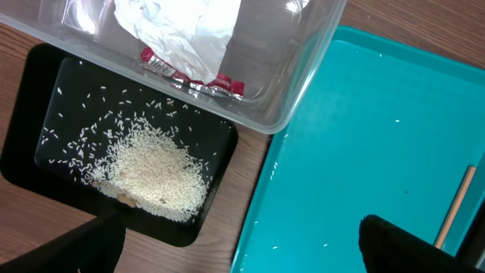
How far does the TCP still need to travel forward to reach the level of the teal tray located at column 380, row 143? About 0.230 m
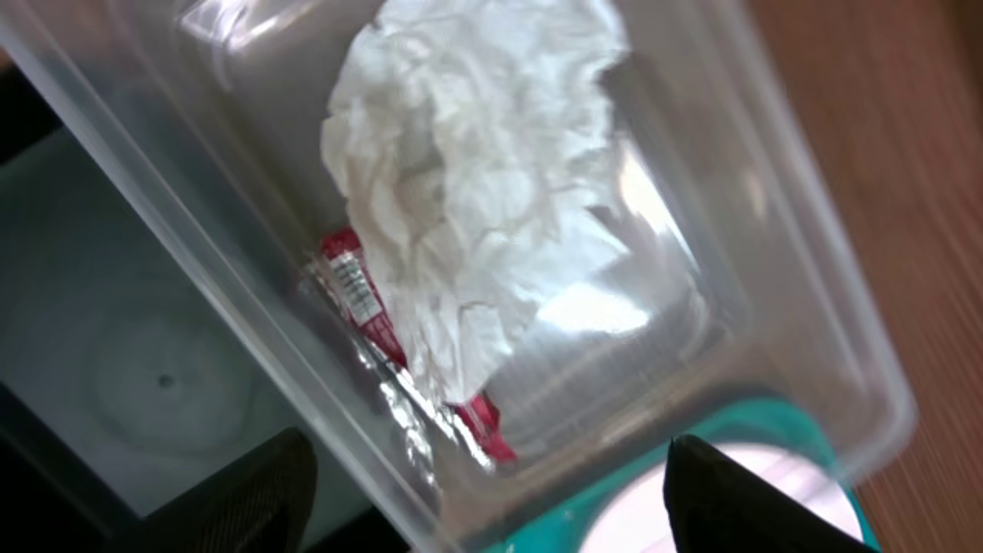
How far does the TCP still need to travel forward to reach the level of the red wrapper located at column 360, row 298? About 0.134 m
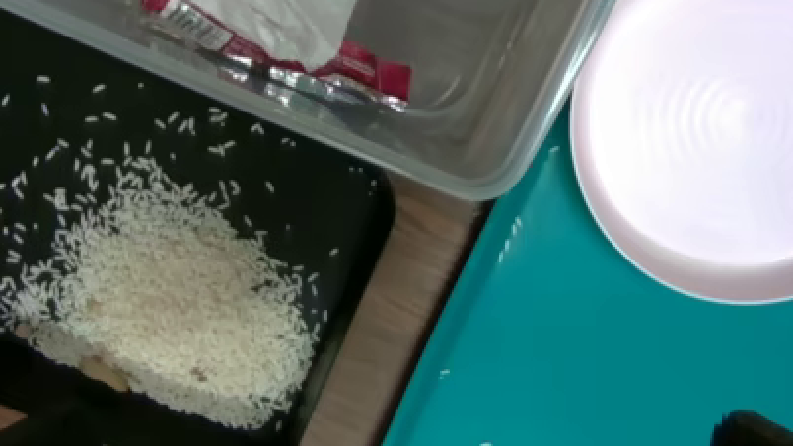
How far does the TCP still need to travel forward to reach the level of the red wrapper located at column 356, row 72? About 0.215 m
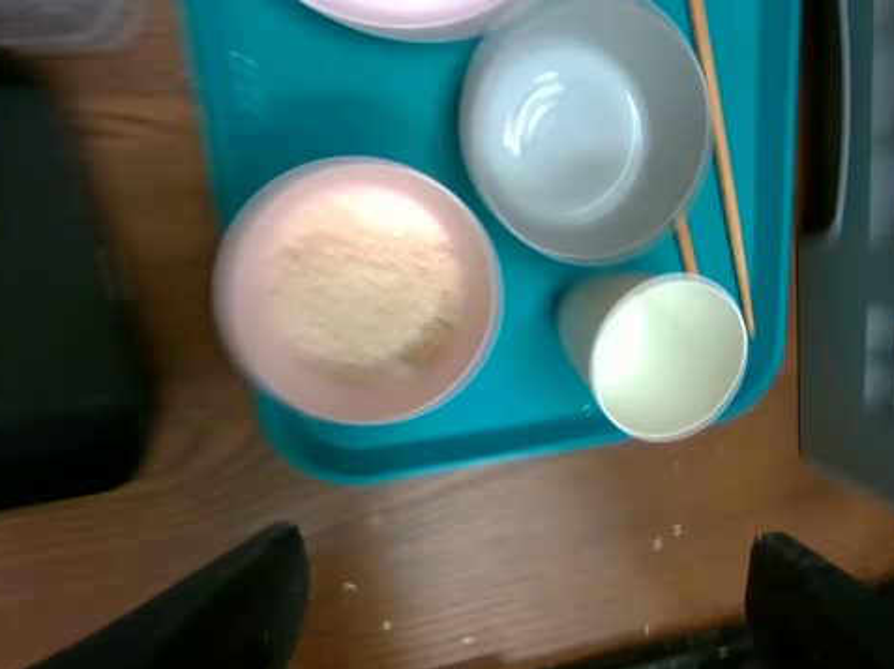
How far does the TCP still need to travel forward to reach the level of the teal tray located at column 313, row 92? About 0.239 m
